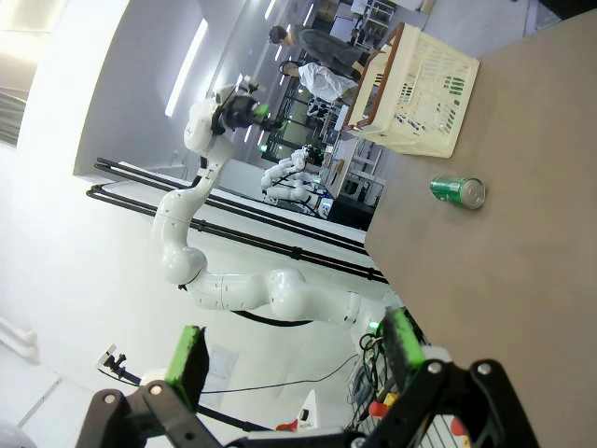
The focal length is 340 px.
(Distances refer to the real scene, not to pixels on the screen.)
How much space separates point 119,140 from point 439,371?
103.54 inches

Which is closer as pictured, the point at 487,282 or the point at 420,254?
the point at 487,282

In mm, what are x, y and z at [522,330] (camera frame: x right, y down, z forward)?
(276, 124, 336)

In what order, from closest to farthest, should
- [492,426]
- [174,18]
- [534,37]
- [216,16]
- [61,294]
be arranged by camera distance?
[492,426], [534,37], [61,294], [174,18], [216,16]

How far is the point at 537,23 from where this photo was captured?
1.401 metres

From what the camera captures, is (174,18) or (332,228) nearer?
(332,228)

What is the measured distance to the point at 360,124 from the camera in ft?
2.442

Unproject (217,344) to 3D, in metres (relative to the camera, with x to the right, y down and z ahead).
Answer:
(-0.522, 0.740, 2.047)

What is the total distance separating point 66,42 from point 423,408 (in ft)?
8.073

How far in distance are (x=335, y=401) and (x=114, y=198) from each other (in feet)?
6.580

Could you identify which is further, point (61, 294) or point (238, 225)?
point (61, 294)

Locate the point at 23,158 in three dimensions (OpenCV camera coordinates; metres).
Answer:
(-1.865, -0.490, 1.696)

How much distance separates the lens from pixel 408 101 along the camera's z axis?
64.7 centimetres

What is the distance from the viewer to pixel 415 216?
783mm

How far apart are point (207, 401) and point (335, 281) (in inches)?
55.43

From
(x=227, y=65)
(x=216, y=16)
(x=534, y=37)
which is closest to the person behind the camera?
(x=534, y=37)

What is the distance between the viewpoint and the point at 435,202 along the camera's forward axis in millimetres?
700

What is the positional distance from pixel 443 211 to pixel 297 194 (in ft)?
8.998

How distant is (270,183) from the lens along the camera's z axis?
3.463 m

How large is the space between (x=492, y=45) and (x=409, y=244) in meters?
2.334

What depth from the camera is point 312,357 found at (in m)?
2.127

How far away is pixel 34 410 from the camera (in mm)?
1623

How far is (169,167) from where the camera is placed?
332.5 cm
